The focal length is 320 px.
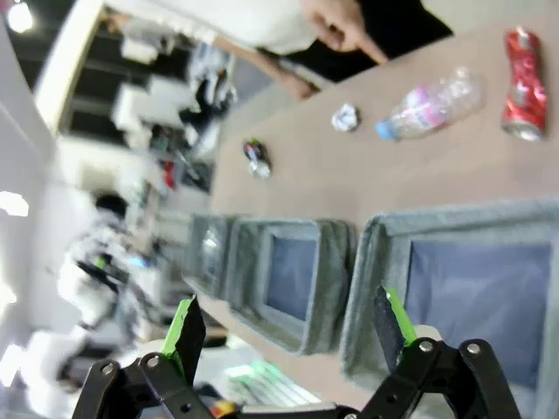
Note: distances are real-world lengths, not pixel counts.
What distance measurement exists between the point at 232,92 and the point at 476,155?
1443 millimetres

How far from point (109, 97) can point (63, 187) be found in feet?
5.435

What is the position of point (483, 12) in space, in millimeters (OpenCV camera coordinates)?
(923, -917, 998)

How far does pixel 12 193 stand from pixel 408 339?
4184mm

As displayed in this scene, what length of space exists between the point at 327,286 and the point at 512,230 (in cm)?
28.3

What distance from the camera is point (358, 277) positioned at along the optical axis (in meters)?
0.403

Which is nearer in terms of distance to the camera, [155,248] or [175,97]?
[155,248]

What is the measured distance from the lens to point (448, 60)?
38.8 centimetres

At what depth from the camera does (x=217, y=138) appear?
5.876 feet

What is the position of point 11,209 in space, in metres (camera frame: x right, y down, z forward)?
(-3.164, -0.095, 2.858)

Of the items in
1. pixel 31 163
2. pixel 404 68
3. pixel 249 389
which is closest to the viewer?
pixel 404 68

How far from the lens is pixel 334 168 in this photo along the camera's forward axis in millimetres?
585

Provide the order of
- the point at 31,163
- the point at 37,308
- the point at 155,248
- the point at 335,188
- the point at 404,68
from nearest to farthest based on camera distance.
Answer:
the point at 404,68, the point at 335,188, the point at 155,248, the point at 31,163, the point at 37,308

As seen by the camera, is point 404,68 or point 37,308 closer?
point 404,68

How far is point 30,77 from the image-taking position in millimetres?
3533

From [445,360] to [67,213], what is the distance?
5632mm

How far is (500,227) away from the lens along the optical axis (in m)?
0.295

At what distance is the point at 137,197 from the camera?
239.2cm

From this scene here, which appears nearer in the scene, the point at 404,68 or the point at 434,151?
the point at 434,151

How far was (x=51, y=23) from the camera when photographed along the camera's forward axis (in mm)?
3512

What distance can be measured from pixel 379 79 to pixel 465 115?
0.193m

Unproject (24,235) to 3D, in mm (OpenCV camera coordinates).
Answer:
(-3558, 257, 3495)

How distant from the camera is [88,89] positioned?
4284 millimetres
